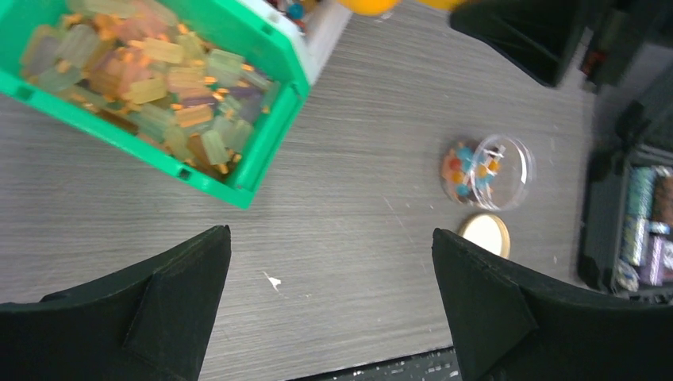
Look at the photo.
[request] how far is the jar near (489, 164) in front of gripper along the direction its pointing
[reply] 19.9 cm.
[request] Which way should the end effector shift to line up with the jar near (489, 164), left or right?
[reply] Right.
